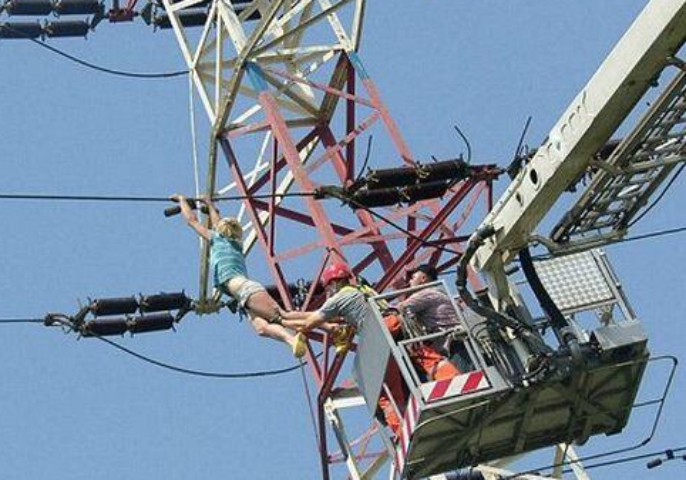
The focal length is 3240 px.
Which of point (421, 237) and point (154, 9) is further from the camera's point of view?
point (154, 9)

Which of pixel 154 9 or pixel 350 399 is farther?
pixel 154 9

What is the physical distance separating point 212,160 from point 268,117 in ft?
3.59

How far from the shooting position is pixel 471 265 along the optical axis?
123 feet

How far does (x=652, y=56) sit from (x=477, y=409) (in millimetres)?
4897

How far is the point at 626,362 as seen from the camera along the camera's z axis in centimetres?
3688

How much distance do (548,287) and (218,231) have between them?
13.8 ft

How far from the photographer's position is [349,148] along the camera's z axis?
42.4m

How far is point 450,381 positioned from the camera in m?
36.2

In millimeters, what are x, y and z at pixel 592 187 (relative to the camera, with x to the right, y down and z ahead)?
(2755, -581, 35705)

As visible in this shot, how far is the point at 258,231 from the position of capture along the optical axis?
1617 inches

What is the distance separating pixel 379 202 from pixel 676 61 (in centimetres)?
668

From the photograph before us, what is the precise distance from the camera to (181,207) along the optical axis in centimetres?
3942

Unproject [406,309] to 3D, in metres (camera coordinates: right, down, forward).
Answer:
(0.72, 0.79, 36.68)

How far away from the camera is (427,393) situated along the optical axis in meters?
36.0

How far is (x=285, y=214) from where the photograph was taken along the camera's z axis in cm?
4129

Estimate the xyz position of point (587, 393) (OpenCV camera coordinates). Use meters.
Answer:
(2.81, 1.77, 37.25)

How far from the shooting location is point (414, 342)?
36.1m

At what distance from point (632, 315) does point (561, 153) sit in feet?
8.07

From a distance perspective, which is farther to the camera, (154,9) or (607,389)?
(154,9)

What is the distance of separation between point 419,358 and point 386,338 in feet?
2.43
